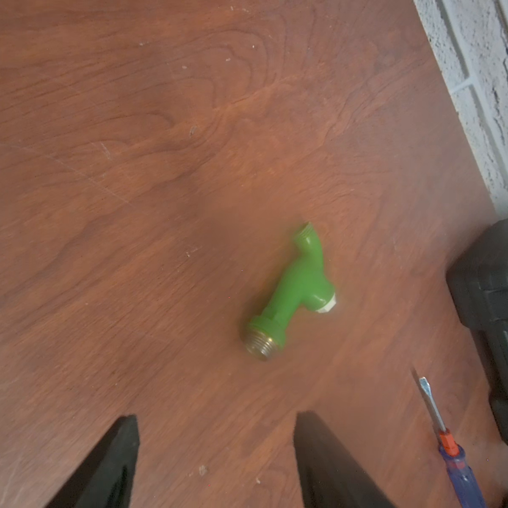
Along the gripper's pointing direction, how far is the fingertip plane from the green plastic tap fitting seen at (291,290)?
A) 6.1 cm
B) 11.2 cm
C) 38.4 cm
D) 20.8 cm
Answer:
B
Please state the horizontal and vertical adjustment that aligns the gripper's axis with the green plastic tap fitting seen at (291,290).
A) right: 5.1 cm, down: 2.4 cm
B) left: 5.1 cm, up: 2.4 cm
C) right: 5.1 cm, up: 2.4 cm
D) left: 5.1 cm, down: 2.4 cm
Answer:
A
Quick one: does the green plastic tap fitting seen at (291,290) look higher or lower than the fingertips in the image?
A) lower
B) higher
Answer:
B
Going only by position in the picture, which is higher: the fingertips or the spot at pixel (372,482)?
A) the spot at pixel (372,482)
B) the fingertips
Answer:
B
